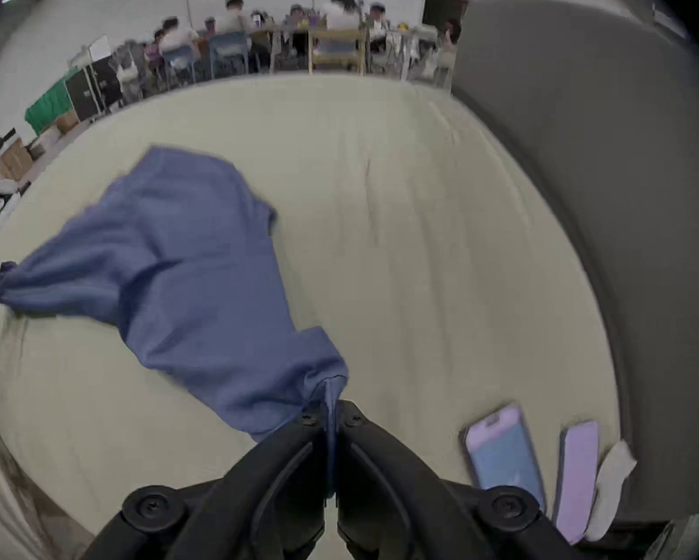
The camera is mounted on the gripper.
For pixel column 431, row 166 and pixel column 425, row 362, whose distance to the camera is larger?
pixel column 431, row 166
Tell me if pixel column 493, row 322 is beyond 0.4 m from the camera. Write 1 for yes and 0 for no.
0
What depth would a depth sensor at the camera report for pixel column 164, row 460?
0.142 m
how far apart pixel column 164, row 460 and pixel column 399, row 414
0.218 m
